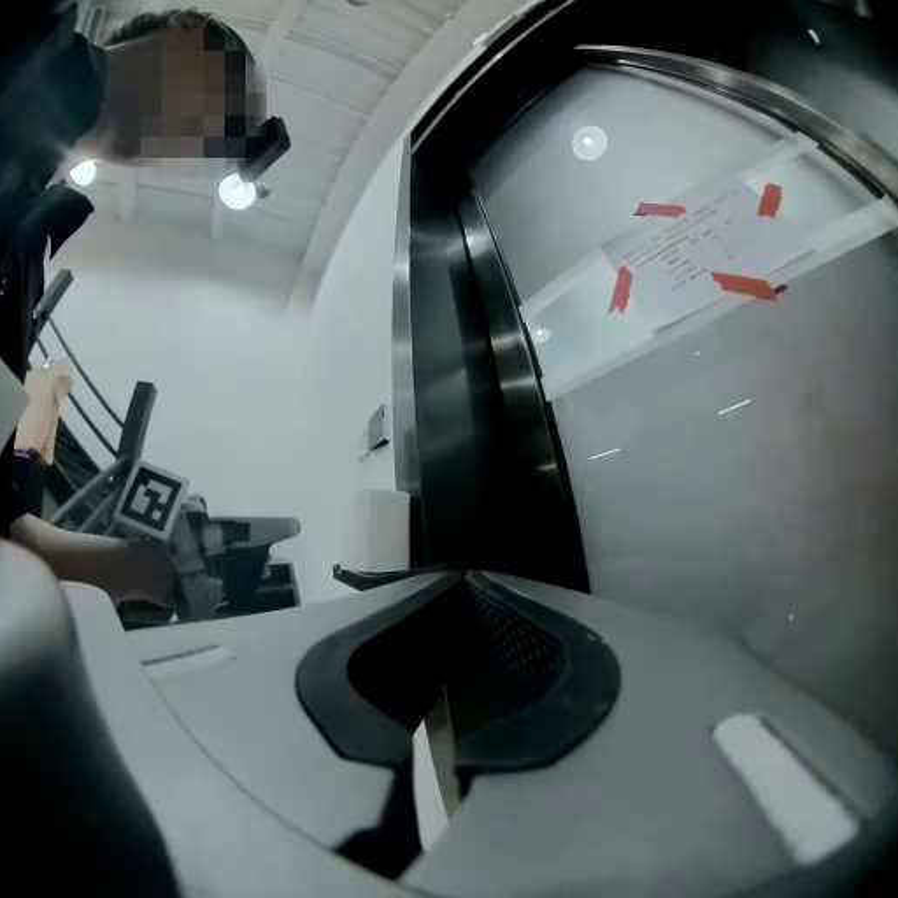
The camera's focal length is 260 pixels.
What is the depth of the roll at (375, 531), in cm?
32.6
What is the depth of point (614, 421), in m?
0.381
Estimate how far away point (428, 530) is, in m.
0.341
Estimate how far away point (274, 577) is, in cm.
154.4
